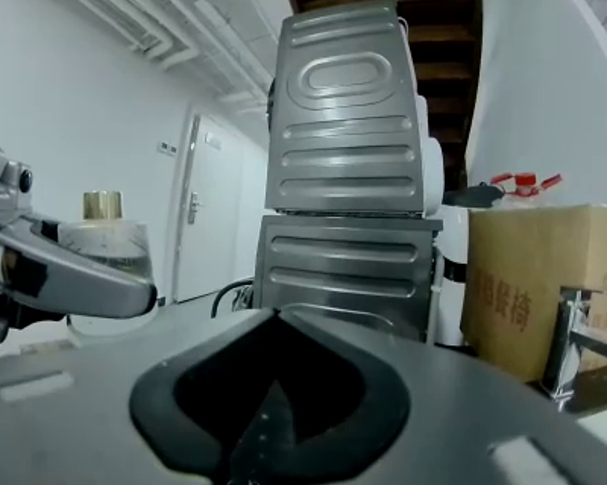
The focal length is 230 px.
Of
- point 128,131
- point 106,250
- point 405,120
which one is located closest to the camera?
point 106,250

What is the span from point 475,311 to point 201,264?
2307mm

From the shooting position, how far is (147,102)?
1420mm

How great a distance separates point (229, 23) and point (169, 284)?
2293 mm

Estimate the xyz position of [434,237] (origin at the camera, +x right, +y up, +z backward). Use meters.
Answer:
(0.343, 0.005, -0.568)

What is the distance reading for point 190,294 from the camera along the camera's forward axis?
2.192m

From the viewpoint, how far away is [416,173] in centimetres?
56.1

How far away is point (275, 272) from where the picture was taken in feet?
2.247

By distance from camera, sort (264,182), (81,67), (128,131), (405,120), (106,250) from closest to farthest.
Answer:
1. (106,250)
2. (405,120)
3. (81,67)
4. (128,131)
5. (264,182)

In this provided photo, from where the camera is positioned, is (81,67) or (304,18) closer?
(304,18)

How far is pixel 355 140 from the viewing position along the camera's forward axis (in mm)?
604

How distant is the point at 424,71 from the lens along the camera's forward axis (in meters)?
1.244

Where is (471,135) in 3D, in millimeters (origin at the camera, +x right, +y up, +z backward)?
(1539, 887, -1692)

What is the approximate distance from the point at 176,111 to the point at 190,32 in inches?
29.61

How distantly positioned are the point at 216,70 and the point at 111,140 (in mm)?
1315

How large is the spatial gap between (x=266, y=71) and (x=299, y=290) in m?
2.001

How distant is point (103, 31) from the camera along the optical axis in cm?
85.3

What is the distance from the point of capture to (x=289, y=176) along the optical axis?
0.665 meters

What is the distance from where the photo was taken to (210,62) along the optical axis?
169.4 centimetres

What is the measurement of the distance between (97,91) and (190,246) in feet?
5.202

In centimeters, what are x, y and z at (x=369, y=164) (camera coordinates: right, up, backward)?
(18.5, 20.9, -59.6)

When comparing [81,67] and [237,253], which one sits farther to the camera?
[237,253]

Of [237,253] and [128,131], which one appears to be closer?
[128,131]
